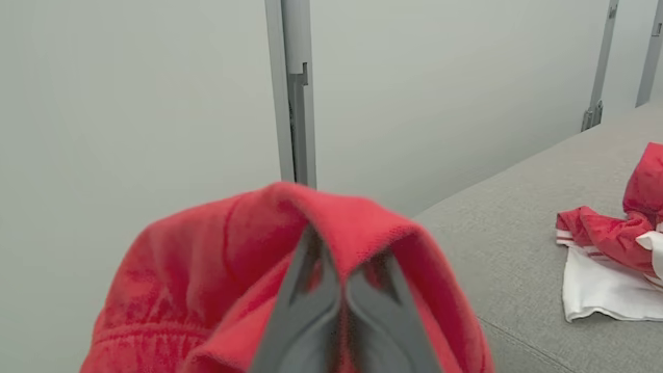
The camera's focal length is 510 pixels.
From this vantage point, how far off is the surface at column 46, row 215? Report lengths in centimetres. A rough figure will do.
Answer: 57 centimetres
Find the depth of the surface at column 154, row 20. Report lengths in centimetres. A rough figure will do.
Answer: 59 centimetres
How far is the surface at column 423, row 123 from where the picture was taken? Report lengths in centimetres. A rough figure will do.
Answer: 98 centimetres
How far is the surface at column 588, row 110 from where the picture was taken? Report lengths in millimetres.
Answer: 1490 millimetres
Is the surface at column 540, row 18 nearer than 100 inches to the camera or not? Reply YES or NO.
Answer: YES
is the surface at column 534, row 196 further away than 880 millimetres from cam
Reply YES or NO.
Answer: NO
